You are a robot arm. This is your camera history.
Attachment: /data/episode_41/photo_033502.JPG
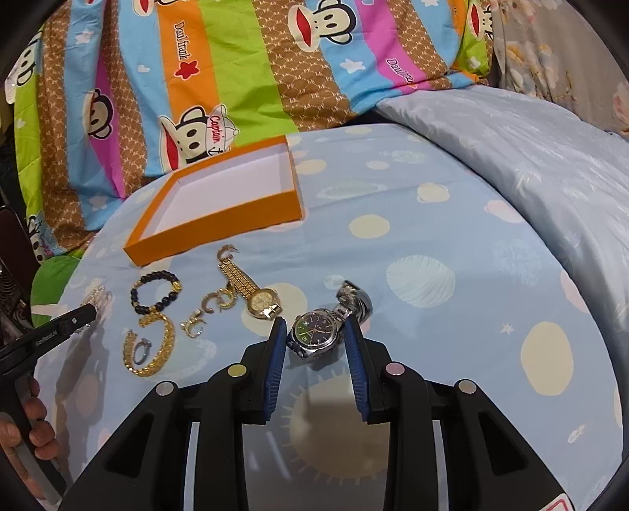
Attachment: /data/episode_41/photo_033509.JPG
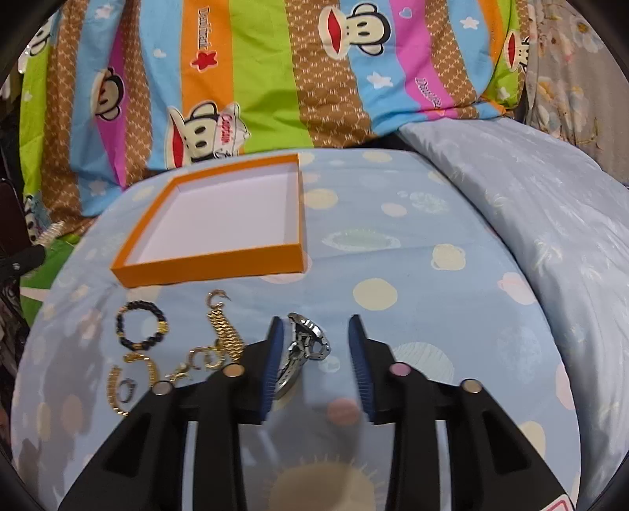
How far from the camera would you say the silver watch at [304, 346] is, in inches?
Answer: approximately 5.1 in
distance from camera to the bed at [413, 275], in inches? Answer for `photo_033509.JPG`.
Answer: approximately 7.8 in
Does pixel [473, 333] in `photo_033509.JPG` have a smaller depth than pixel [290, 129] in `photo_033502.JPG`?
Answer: yes
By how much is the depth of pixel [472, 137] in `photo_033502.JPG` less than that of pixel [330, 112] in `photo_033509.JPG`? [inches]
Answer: 7.8 in
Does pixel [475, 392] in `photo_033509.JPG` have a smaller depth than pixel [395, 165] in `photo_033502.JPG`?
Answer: yes
